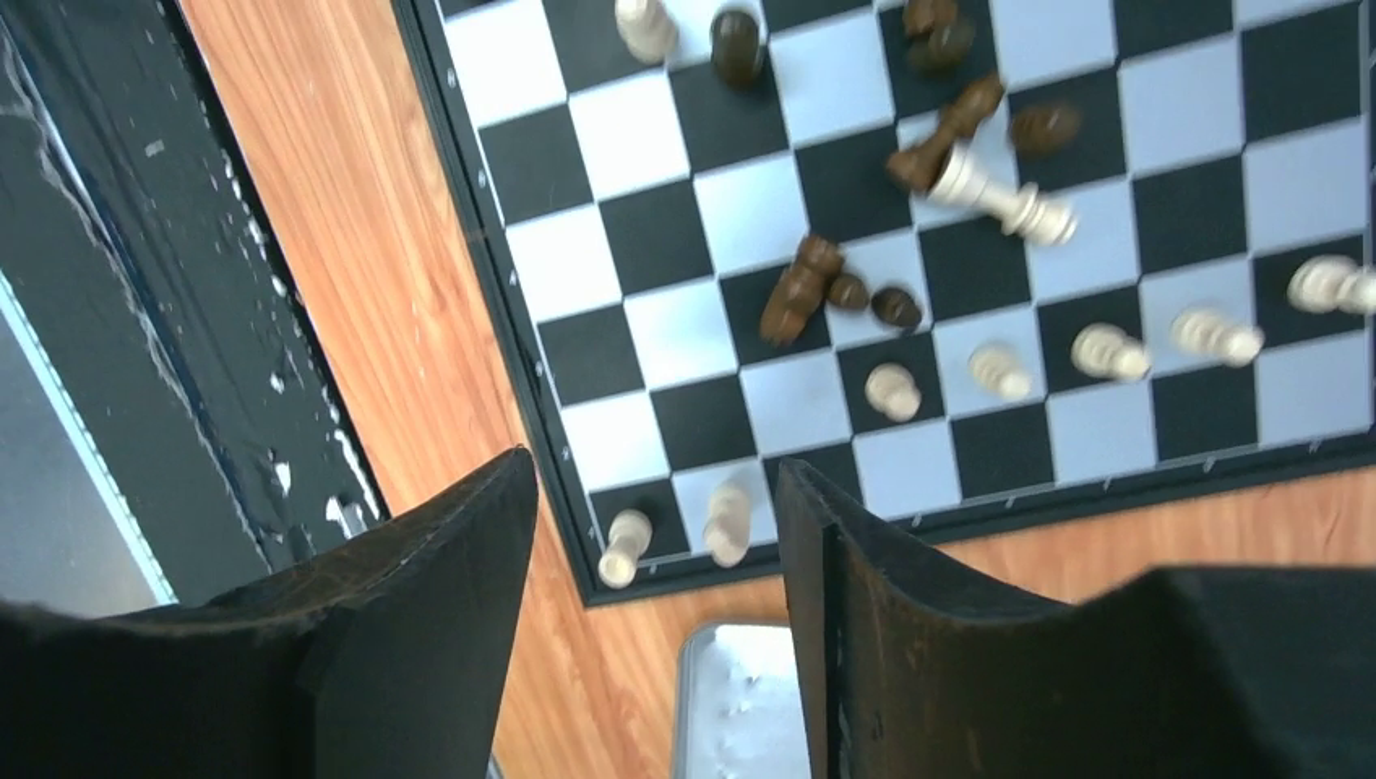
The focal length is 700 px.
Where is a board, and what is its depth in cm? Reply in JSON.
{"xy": [646, 187], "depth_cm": 24.7}
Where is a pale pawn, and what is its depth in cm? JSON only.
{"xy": [1331, 283], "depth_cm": 22.3}
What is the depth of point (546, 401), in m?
0.27
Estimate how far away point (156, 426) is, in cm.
31.1
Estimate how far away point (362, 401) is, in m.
0.30
